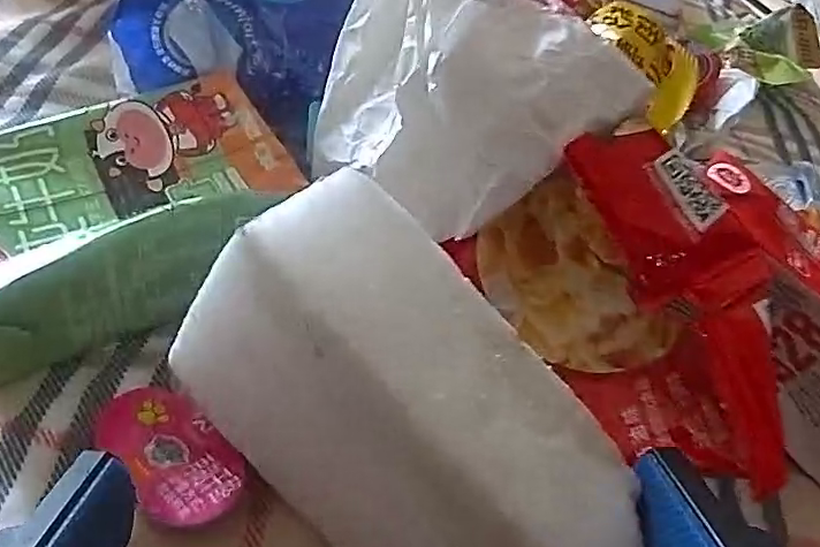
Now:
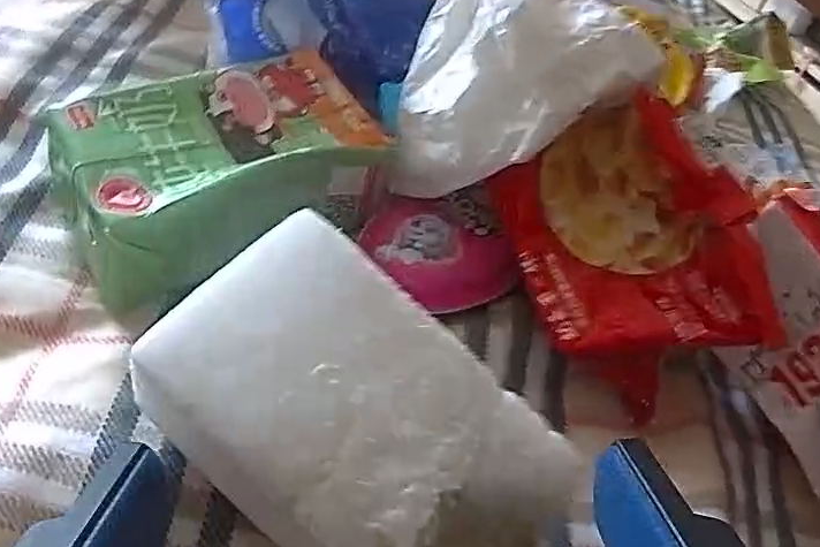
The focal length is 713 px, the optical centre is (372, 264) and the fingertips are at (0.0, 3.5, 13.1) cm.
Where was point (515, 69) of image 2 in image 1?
[442, 106]
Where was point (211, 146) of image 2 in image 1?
[91, 198]
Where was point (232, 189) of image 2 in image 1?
[108, 249]
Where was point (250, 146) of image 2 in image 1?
[138, 195]
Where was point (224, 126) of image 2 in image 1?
[110, 171]
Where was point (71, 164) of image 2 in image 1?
out of view
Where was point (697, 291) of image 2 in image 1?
[677, 400]
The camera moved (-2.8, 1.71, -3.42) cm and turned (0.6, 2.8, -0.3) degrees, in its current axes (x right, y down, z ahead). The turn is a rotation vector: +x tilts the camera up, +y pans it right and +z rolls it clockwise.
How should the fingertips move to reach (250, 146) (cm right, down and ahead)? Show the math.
In image 1: (138, 195)
Lens distortion: small
With the camera's turn undone = (138, 195) rotated by (-0.6, -2.8, 0.3) degrees = (99, 200)
Parallax in x = 99 - 250 = -151 px
Pixels from centre = 99 - 372 = -273 px
Depth = (focal length × move right - pixels from centre × move ahead) / parallax = (713 × (-2.8) - (-273) × (-3.42)) / (-151) = (-1996.4 - 933.66) / (-151) = -2930.06 / (-151) = 19.4 cm
Right of the camera = (x - centre x) × depth / focal length = (250 - 372) × 19.4 / 713 = -3.3 cm
Down from the camera = (y - centre y) × depth / focal length = (146 - 264) × 19.4 / 713 = -3.2 cm
Offset = (right, down, depth) - fingertips = (-3.3, -3.2, 19.4) - (0.0, 3.5, 13.1) = (-3.3, -6.7, 6.3) cm
Would closing now pinch that exact spot? no
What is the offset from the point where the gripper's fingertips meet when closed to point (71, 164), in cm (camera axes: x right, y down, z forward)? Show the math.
In image 1: out of view, so can't triangulate
Estimated depth ≈ 16.1 cm
Right of the camera ≈ -7.3 cm
Down from the camera ≈ -2.4 cm
Offset = (right, down, depth) - fingertips = (-7.3, -2.4, 16.1) - (0.0, 3.5, 13.1) = (-7.3, -5.9, 3.0) cm
Would closing now pinch that exact spot? no
